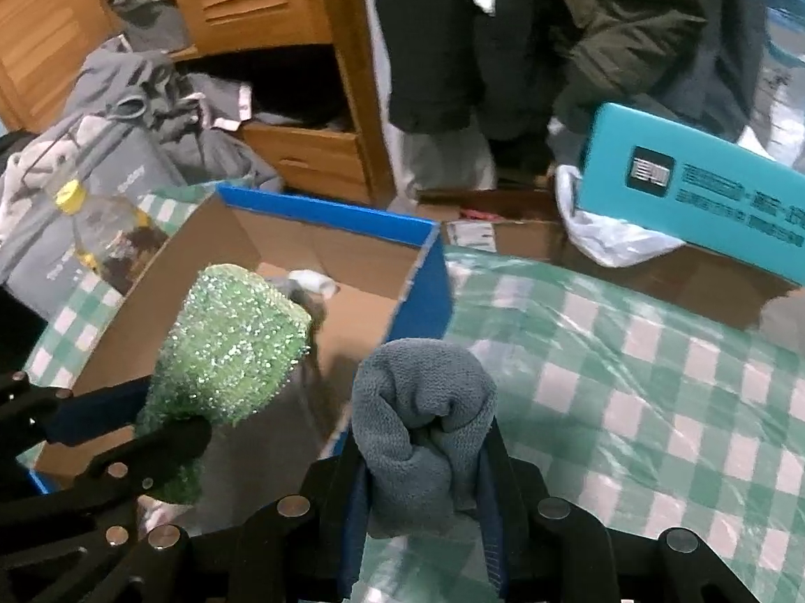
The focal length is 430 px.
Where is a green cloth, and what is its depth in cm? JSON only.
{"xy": [233, 343], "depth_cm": 14.8}
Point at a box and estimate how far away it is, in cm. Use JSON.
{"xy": [331, 259], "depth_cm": 36.4}
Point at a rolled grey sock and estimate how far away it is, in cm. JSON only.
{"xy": [418, 420], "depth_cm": 10.4}
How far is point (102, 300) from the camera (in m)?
0.45
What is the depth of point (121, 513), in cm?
9.5
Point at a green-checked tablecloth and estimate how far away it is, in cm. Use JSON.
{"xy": [687, 399], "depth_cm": 29.8}
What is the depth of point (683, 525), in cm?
25.4
